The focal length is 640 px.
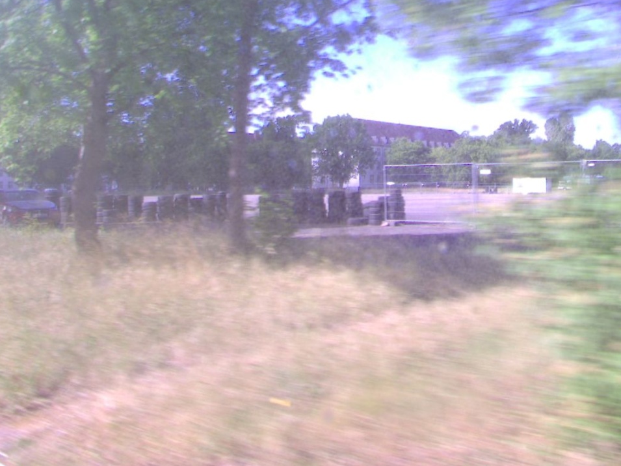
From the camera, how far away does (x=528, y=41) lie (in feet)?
9.99

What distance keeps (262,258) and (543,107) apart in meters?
5.91

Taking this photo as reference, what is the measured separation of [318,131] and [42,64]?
4.95 meters

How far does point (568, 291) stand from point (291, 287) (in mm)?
2920

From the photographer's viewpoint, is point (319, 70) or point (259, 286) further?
point (319, 70)

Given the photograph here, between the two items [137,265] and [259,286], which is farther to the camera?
[137,265]

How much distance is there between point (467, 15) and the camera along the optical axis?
2855 millimetres

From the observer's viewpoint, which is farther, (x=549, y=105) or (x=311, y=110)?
(x=311, y=110)

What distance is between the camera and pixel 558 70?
9.18ft

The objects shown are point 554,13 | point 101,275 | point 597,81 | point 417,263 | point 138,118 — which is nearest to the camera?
point 597,81

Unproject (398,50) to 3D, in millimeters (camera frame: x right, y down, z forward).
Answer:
(365, -731, 2600)

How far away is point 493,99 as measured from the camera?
3.00 m

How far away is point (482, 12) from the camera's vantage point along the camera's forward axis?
2785 millimetres

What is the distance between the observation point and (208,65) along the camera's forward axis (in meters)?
11.7

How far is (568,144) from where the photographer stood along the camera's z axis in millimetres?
2678

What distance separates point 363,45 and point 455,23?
8.70 meters

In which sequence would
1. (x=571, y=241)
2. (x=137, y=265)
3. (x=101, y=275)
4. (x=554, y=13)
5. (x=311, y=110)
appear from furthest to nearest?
(x=311, y=110)
(x=137, y=265)
(x=101, y=275)
(x=554, y=13)
(x=571, y=241)

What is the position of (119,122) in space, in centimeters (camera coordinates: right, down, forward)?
(-370, -214, 1341)

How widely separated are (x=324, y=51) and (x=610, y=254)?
30.3ft

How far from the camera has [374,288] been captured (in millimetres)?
6674

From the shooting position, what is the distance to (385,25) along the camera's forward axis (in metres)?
4.70

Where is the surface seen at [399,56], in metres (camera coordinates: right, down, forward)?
(0.39, -0.73, 2.70)

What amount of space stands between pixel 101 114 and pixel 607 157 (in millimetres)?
8492
